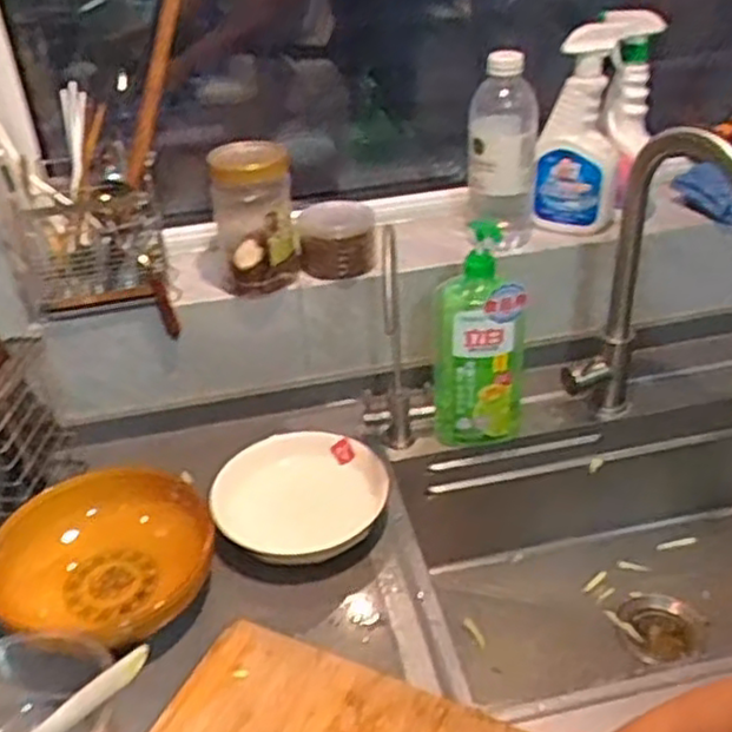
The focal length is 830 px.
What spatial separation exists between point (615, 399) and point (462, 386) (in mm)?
220

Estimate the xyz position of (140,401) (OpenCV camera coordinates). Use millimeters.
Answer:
(-293, 46, 1075)

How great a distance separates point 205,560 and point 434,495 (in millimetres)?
333

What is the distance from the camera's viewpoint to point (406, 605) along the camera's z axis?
846mm

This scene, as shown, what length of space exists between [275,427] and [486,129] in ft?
1.57

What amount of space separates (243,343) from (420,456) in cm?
26.7

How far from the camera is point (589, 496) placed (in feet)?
3.75

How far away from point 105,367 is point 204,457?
185 millimetres

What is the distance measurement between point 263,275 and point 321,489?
10.73 inches

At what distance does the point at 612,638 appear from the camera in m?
1.07

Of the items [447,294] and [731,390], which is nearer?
[447,294]

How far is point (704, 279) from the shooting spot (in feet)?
3.76

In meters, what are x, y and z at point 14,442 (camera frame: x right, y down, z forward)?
(-0.386, 0.084, 0.906)

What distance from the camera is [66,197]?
0.98 m

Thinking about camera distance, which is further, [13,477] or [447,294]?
[447,294]

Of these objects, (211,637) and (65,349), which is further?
(65,349)

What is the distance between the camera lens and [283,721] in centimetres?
73.3

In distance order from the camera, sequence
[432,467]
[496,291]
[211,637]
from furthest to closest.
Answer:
[432,467]
[496,291]
[211,637]

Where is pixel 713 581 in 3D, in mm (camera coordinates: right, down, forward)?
(470, 292, 1123)

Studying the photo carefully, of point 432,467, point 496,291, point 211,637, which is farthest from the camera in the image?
point 432,467

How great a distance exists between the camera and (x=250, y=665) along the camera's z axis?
2.537 ft

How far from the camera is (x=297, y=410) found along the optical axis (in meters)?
1.13

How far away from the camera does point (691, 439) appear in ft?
3.69
